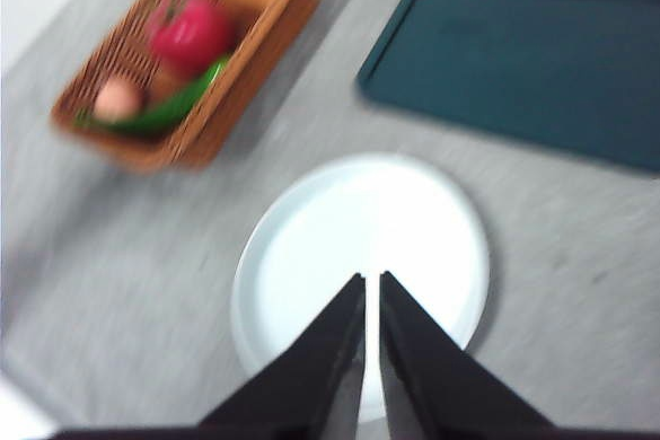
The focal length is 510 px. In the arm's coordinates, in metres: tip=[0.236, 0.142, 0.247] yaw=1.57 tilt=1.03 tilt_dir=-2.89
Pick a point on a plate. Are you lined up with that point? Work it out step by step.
Plate: pixel (369, 214)
Spot straight below the gripper: (518, 426)
Offset right in the picture ~ -0.085 m
Offset up in the picture ~ 0.146 m
Picture right, in the arm's axes = (cos(yaw), sin(yaw)) = (cos(1.57), sin(1.57)) = (0.001, 1.000)
Picture up, in the arm's axes = (-sin(yaw), cos(yaw)) = (-1.000, 0.001)
Move = offset right * picture right + offset up * picture up = -0.085 * (0.001, 1.000) + 0.146 * (-1.000, 0.001) = (-0.146, -0.085) m
Target = tip + move = (0.236, 0.142) + (-0.146, -0.085) = (0.090, 0.057) m
Distance to move = sqrt((-0.146)**2 + (-0.085)**2) = 0.169 m
Lined up (within 0.02 m)? 0.169 >= 0.02, so no
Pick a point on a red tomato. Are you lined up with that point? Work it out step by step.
Red tomato: pixel (192, 33)
Spot straight below the gripper: (518, 426)
Offset right in the picture ~ -0.238 m
Offset up in the picture ~ 0.338 m
Picture right, in the arm's axes = (cos(yaw), sin(yaw)) = (cos(1.57), sin(1.57)) = (0.001, 1.000)
Picture up, in the arm's axes = (-sin(yaw), cos(yaw)) = (-1.000, 0.001)
Move = offset right * picture right + offset up * picture up = -0.238 * (0.001, 1.000) + 0.338 * (-1.000, 0.001) = (-0.338, -0.238) m
Target = tip + move = (0.236, 0.142) + (-0.338, -0.238) = (-0.102, -0.096) m
Distance to move = sqrt((-0.338)**2 + (-0.238)**2) = 0.413 m
Lined up (within 0.02 m)? 0.413 >= 0.02, so no
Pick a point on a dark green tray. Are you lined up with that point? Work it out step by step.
Dark green tray: pixel (600, 72)
Spot straight below the gripper: (518, 426)
Offset right in the picture ~ 0.100 m
Offset up in the picture ~ 0.232 m
Picture right, in the arm's axes = (cos(yaw), sin(yaw)) = (cos(1.57), sin(1.57)) = (0.001, 1.000)
Picture up, in the arm's axes = (-sin(yaw), cos(yaw)) = (-1.000, 0.001)
Move = offset right * picture right + offset up * picture up = 0.100 * (0.001, 1.000) + 0.232 * (-1.000, 0.001) = (-0.232, 0.100) m
Target = tip + move = (0.236, 0.142) + (-0.232, 0.100) = (0.004, 0.242) m
Distance to move = sqrt((-0.232)**2 + 0.100**2) = 0.253 m
Lined up (within 0.02 m)? 0.253 >= 0.02, so no
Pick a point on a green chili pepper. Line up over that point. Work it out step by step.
Green chili pepper: pixel (166, 115)
Spot straight below the gripper: (518, 426)
Offset right in the picture ~ -0.275 m
Offset up in the picture ~ 0.270 m
Picture right, in the arm's axes = (cos(yaw), sin(yaw)) = (cos(1.57), sin(1.57)) = (0.001, 1.000)
Picture up, in the arm's axes = (-sin(yaw), cos(yaw)) = (-1.000, 0.001)
Move = offset right * picture right + offset up * picture up = -0.275 * (0.001, 1.000) + 0.270 * (-1.000, 0.001) = (-0.270, -0.275) m
Target = tip + move = (0.236, 0.142) + (-0.270, -0.275) = (-0.034, -0.133) m
Distance to move = sqrt((-0.270)**2 + (-0.275)**2) = 0.385 m
Lined up before moving (within 0.02 m)? 0.385 >= 0.02, so no
